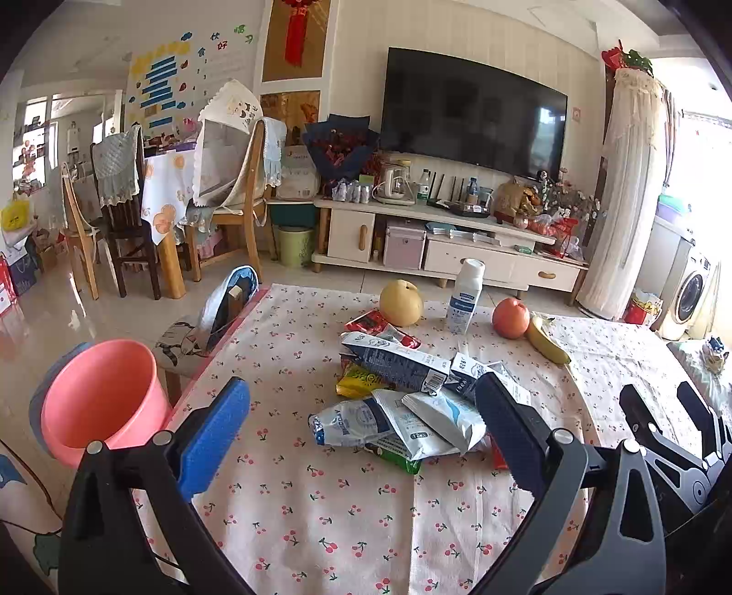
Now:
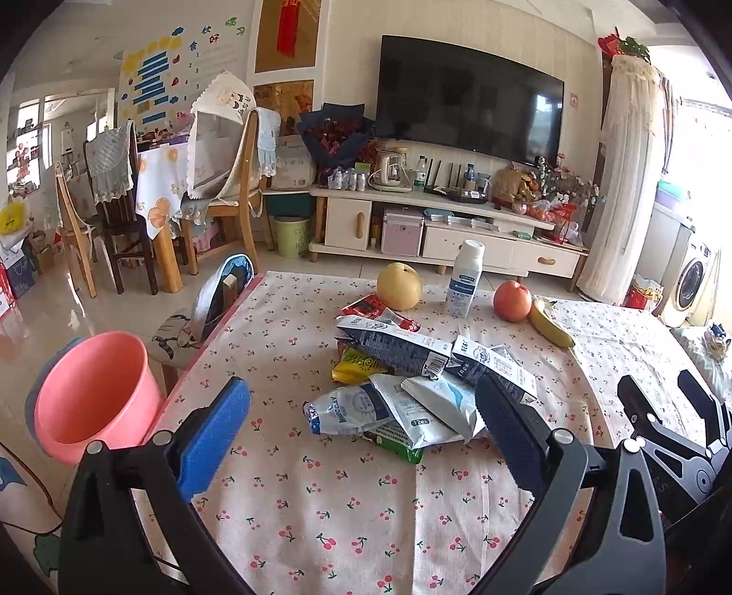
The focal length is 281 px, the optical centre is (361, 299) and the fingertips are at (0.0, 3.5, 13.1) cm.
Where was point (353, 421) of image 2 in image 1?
[355, 433]
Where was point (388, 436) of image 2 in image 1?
[388, 448]
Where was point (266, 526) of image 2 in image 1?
[271, 530]
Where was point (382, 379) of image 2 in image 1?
[384, 394]
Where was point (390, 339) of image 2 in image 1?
[392, 356]
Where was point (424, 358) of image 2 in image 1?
[424, 375]
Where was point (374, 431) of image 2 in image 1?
[375, 443]
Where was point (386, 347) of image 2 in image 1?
[388, 364]
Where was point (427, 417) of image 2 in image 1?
[426, 431]
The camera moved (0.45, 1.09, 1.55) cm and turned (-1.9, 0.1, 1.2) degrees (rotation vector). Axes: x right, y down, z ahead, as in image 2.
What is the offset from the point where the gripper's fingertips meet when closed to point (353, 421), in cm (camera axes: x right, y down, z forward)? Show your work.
In image 1: (355, 433)
Lens distortion: small
With the camera's turn undone = (355, 433) rotated by (1.9, -0.1, -1.2) degrees = (357, 422)
Shift in x = 357 - 353 = 4 px, too small to triangulate
Depth ≈ 25.8 cm
Right of the camera ≈ -0.8 cm
Down from the camera ≈ 12.0 cm
From the fingertips = (right, down, depth) - fingertips = (-0.8, 12.0, 25.8) - (0.0, 3.5, 13.1) = (-0.8, 8.5, 12.7) cm
Between the fingers? no
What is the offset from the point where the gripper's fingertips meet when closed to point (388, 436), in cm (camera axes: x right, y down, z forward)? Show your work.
In image 1: (388, 448)
Lens distortion: too large to triangulate
Depth ≈ 26.1 cm
Right of the camera ≈ 2.8 cm
Down from the camera ≈ 14.0 cm
From the fingertips = (right, down, depth) - fingertips = (2.8, 14.0, 26.1) - (0.0, 3.5, 13.1) = (2.8, 10.5, 13.0) cm
Between the fingers? no
